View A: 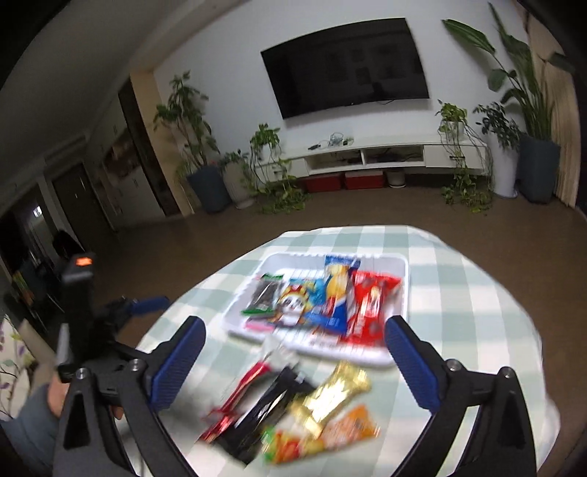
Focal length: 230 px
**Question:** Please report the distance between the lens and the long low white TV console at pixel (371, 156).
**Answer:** 165 cm.

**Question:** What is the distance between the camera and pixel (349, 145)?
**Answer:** 160 cm.

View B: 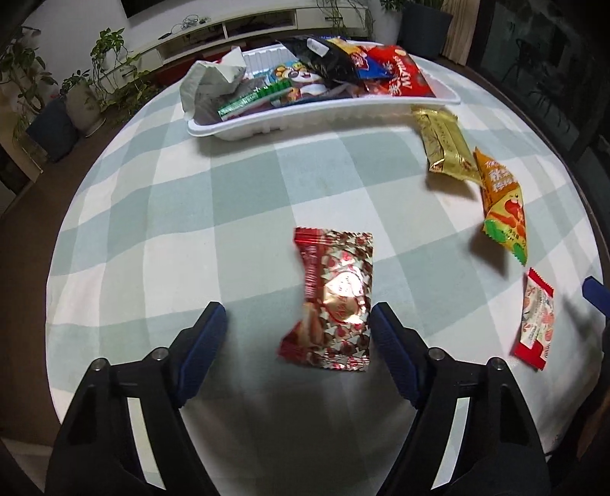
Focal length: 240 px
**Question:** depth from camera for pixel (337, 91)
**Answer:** 19 cm.

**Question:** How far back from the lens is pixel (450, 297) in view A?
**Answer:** 27 cm.

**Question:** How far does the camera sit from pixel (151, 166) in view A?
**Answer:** 243 cm.

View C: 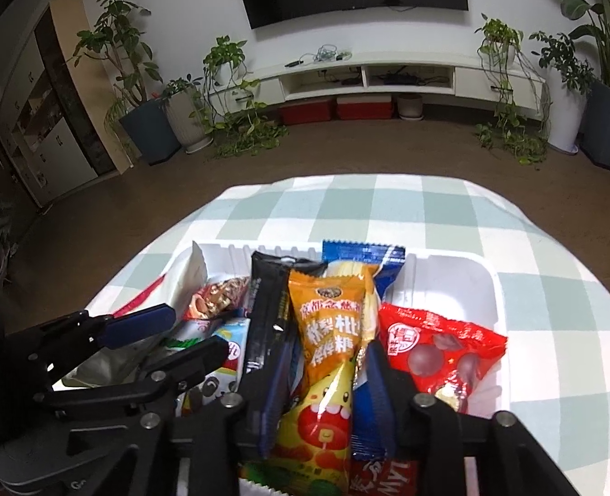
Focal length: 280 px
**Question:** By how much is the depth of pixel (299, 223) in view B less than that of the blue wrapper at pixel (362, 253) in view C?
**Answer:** 3 cm.

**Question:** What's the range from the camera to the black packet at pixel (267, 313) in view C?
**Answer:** 15 cm.

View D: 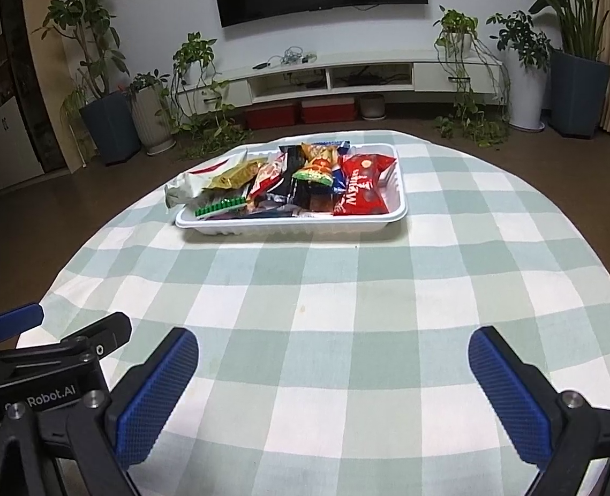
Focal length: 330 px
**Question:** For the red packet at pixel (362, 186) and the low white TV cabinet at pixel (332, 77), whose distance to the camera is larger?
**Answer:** The low white TV cabinet.

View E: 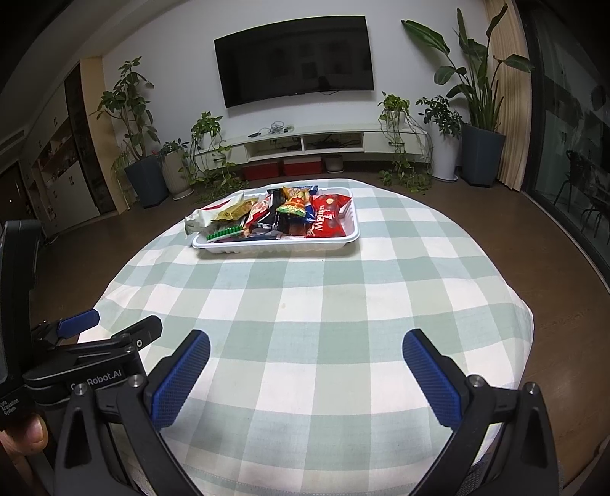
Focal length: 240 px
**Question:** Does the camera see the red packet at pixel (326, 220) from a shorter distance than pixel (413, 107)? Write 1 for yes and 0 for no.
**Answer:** 1

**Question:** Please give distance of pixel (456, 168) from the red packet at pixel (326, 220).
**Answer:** 229 cm.

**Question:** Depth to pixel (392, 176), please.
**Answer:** 175 cm.

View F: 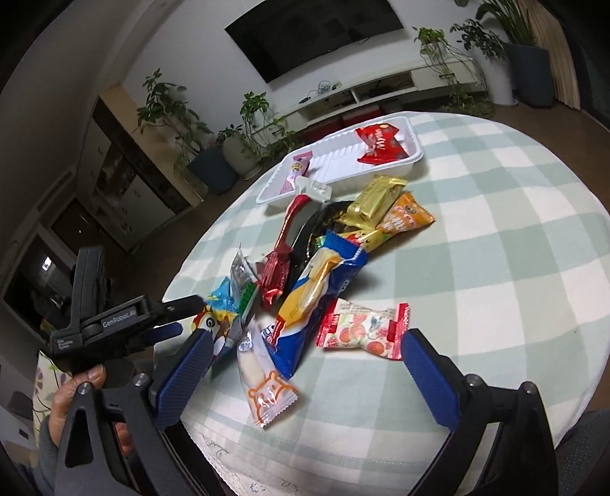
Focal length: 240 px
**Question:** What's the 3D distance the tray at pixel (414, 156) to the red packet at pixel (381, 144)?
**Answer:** 6 cm.

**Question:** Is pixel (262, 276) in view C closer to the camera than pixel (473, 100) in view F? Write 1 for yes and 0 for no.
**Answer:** 1

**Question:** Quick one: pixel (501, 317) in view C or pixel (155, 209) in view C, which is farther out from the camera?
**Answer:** Pixel (155, 209) in view C.

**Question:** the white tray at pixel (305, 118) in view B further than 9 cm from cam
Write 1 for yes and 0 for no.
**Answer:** 1

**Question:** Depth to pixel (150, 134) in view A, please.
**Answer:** 205 cm.

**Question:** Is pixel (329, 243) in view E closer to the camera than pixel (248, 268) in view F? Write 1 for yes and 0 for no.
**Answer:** 0

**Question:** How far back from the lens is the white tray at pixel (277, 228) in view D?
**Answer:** 37 cm.

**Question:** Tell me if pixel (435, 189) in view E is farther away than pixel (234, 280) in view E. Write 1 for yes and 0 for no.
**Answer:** 1

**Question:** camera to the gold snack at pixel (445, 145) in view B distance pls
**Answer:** 14 cm.

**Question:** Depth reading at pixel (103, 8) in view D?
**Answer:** 159 cm.

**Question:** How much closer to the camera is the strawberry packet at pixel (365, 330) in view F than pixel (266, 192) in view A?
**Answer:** 191 cm.

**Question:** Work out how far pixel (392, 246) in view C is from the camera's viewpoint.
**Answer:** 17 cm.

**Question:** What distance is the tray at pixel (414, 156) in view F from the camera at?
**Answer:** 24 cm.

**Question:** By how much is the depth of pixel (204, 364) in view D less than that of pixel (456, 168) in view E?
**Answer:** 160 cm.

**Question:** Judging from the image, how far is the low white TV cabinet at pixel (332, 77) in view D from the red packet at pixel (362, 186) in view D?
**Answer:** 167 cm.

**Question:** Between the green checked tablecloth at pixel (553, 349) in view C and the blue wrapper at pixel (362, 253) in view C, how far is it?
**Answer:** 16 cm.

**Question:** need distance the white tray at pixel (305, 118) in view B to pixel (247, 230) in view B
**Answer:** 11 cm.

